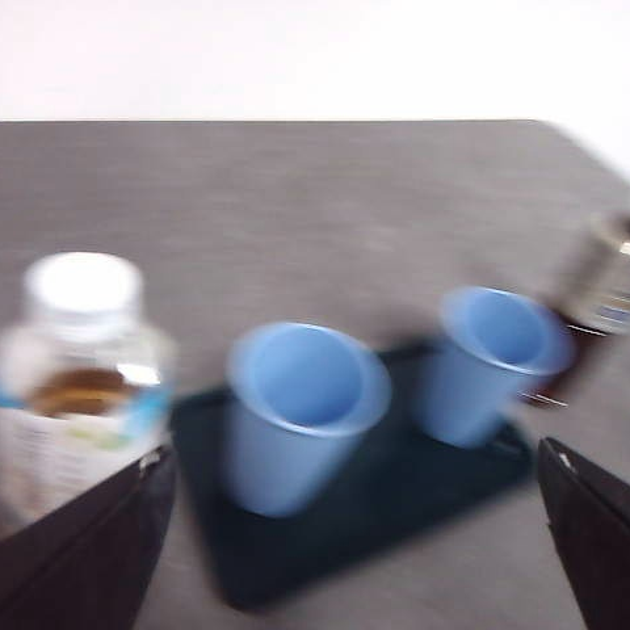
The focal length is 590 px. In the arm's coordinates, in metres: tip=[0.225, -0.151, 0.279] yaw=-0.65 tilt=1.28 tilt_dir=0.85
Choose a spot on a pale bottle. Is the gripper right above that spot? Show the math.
Pale bottle: pixel (76, 381)
Where the gripper would land: below the image
Gap right in the image ≈ -0.087 m
Gap up in the image ≈ 0.075 m
Image right, in the arm's axes = (cos(yaw), sin(yaw)) = (cos(-0.65), sin(-0.65)) = (0.796, -0.605)
Image up, in the arm's axes = (-sin(yaw), cos(yaw)) = (0.605, 0.796)
Move = gap right · image right + gap up · image up = -0.087 · (0.796, -0.605) + 0.075 · (0.605, 0.796) = (-0.024, 0.112) m
Goal = tip + move = (0.225, -0.151) + (-0.024, 0.112) = (0.201, -0.039) m
Distance to move = √((-0.024)² + 0.112²) = 0.115 m
Lined up (within 0.02 m)? 0.115 ≥ 0.02, so no
